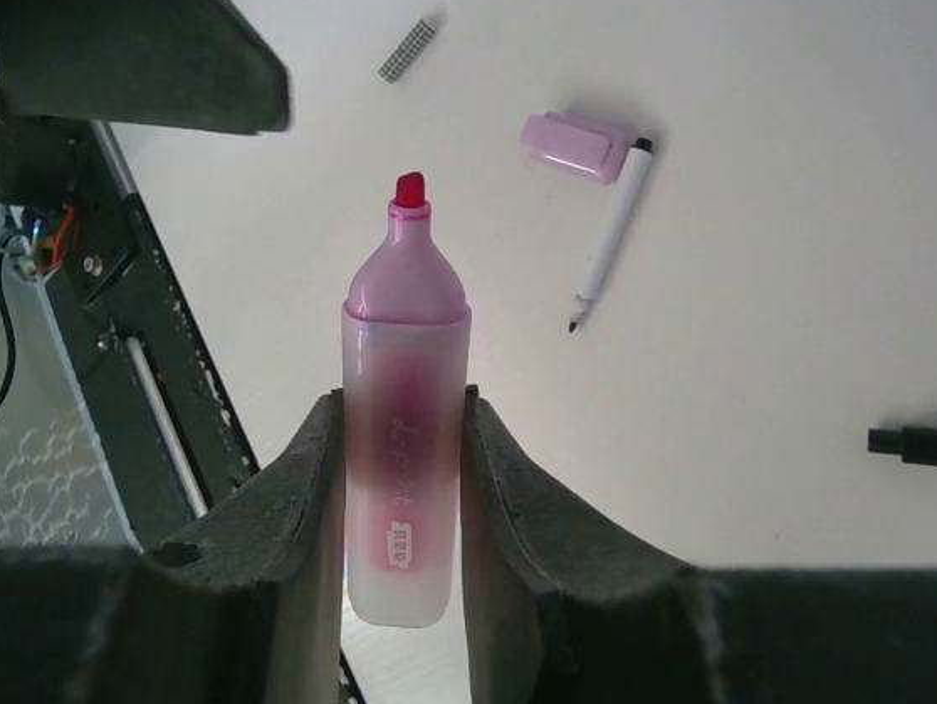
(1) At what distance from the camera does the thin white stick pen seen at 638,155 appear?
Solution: 0.305 meters
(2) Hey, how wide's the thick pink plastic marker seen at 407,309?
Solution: 0.022 meters
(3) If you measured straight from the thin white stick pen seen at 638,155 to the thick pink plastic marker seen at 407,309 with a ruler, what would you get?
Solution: 0.214 meters
